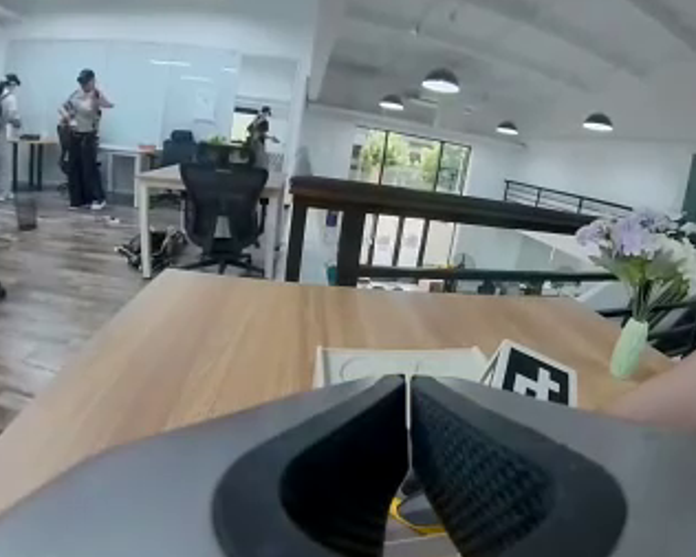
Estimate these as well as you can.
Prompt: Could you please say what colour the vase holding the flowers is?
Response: Light green

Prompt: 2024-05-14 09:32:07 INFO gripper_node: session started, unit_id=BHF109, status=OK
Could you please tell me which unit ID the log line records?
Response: BHF109

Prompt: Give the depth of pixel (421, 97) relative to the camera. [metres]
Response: Estimated at 5.42 m.

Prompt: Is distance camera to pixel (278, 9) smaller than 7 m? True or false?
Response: True

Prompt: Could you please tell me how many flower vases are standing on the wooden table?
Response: One vase

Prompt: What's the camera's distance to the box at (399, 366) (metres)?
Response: Its depth is about 0.47 m.

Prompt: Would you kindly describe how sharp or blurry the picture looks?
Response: The picture is rather soft and slightly blurry, with little fine detail.

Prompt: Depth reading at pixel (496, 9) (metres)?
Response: 3.42 m from the camera.

